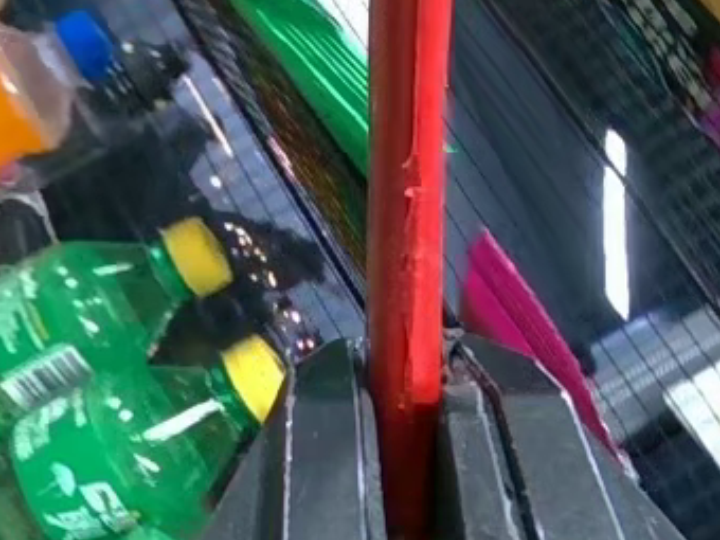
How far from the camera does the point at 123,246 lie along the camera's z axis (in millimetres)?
330

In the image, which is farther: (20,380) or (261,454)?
(20,380)

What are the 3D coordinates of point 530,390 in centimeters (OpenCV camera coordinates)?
(1.6, 1.1, 8.0)

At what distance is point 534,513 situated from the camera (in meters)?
0.067

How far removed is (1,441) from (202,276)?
0.311ft

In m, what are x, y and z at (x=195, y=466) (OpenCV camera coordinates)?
(-0.056, 0.067, 0.283)

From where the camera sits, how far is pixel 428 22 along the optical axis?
7.5 cm

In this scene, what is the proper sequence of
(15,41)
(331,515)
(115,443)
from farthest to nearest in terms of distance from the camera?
(15,41) > (115,443) > (331,515)

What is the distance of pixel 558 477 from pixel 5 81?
1.059 ft

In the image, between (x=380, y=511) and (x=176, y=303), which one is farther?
(x=176, y=303)

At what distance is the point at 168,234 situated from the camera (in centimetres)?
32.1

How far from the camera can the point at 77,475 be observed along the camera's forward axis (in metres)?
0.266

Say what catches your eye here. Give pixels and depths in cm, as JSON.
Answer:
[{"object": "thin red strip", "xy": [411, 98], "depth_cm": 7.6}]

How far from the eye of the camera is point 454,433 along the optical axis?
75mm

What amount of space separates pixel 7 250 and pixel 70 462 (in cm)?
31.8

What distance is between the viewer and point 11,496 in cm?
26.8

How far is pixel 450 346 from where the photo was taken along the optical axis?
0.292 feet
